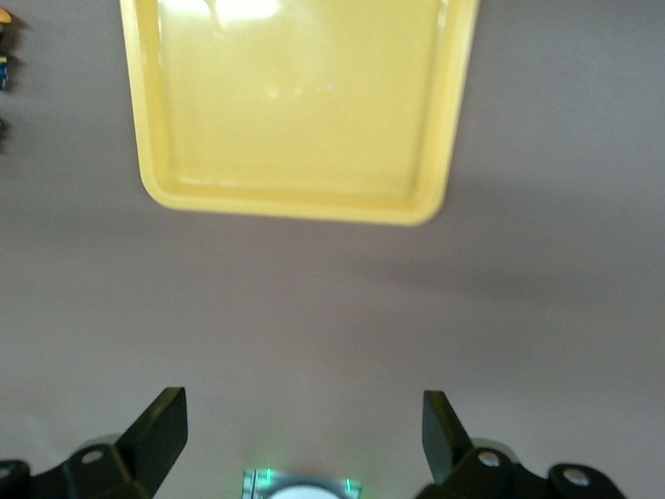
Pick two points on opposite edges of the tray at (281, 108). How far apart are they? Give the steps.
True span ≈ 33.5 cm
Opposite edges: (134, 112), (457, 112)
Span in pixels = 457 - 134 = 323 px
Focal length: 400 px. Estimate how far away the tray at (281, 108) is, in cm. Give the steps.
Depth = focal length * true span / span in pixels = 400 * 33.5 / 323 = 41.5 cm
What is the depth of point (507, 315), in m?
0.528
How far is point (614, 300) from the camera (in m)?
0.519
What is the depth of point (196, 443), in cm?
62.1
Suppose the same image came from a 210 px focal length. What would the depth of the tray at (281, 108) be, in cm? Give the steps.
Depth = focal length * true span / span in pixels = 210 * 33.5 / 323 = 21.8 cm
